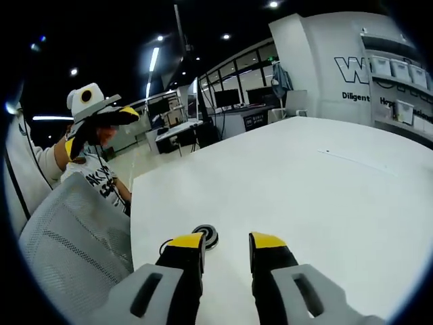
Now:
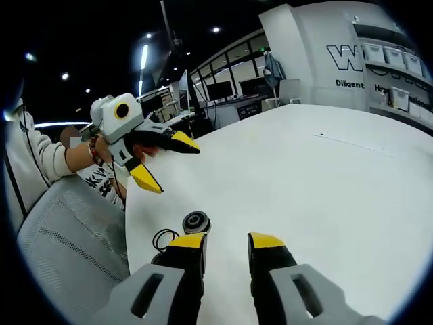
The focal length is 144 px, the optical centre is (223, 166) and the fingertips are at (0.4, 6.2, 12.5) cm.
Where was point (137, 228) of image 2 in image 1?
[143, 236]
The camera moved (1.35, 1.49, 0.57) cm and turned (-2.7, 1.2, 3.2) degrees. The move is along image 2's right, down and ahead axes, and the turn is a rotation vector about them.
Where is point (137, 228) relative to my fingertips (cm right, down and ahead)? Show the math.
Match in image 1: (143, 236)
Lens distortion: too large to triangulate
Estimated depth ≈ 23.1 cm
Right of the camera ≈ -17.3 cm
Down from the camera ≈ 12.4 cm
Offset = (right, down, depth) - fingertips = (-17.3, 12.4, 23.1) - (0.4, 6.2, 12.5) = (-17.7, 6.2, 10.6) cm
Between the fingers? no
